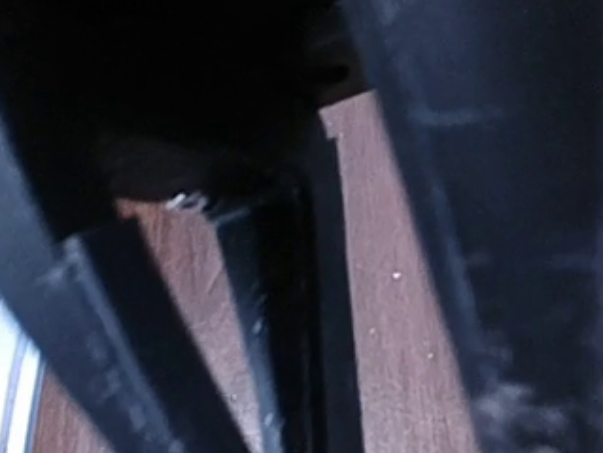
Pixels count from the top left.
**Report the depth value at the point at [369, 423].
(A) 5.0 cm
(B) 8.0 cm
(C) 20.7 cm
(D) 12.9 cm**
(C) 20.7 cm

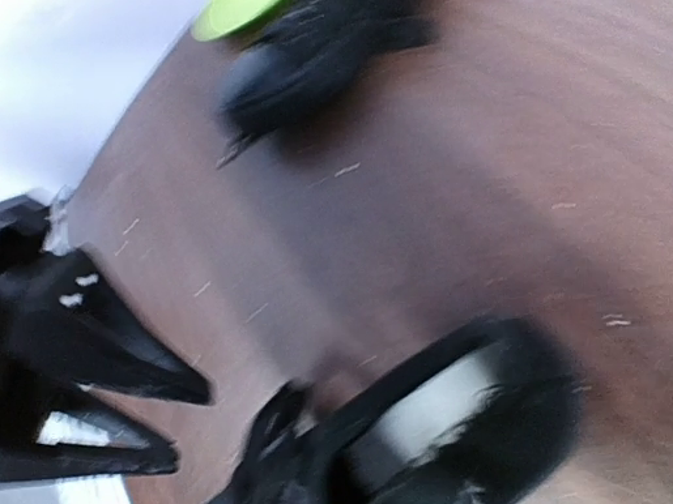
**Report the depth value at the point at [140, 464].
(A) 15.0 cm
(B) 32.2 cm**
(A) 15.0 cm

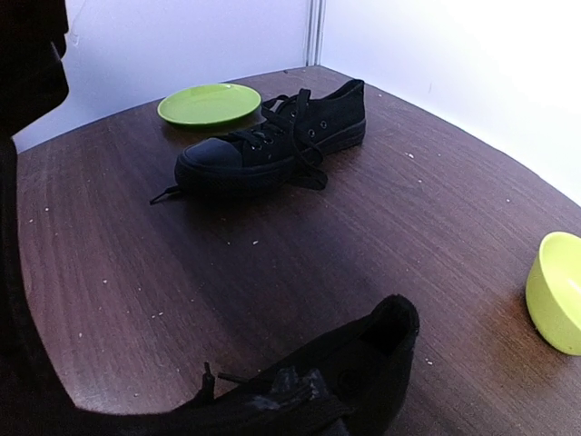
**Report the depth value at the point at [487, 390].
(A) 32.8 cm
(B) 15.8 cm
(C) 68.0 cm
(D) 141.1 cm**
(B) 15.8 cm

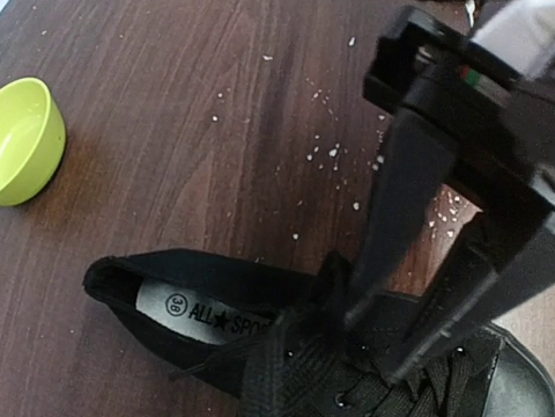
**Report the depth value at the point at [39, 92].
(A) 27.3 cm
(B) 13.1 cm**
(A) 27.3 cm

